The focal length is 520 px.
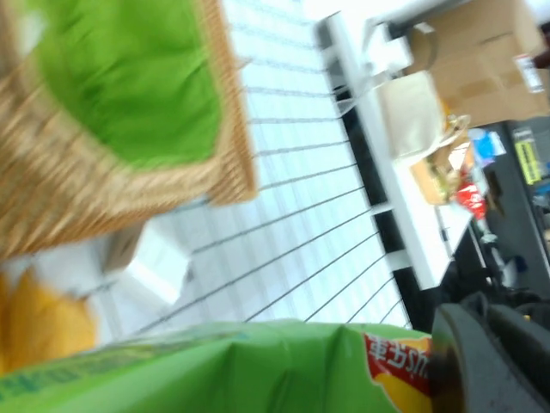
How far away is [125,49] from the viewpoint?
0.380 m

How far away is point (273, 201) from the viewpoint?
1.984 ft

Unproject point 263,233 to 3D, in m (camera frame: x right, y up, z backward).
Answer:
(-0.010, -0.020, -0.566)

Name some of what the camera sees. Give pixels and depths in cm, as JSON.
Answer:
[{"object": "green bag", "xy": [224, 370], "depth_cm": 11.5}]

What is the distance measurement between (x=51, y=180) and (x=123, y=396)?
0.560 ft

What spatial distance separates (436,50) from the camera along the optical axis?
1.140 m

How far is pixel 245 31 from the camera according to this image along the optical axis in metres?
0.658

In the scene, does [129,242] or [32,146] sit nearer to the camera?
[32,146]

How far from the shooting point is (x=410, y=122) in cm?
97.0

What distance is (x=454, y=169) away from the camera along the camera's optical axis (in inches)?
45.43

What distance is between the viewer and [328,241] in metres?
0.702

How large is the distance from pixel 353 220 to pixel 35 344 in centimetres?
57.5

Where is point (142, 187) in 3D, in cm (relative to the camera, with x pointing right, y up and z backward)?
(-6.7, 1.4, -26.9)

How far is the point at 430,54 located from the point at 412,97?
23.7 cm

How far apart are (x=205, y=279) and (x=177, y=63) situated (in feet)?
0.627

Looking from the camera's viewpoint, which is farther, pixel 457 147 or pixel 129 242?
pixel 457 147

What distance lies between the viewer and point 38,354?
0.281m

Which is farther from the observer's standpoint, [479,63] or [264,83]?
[479,63]
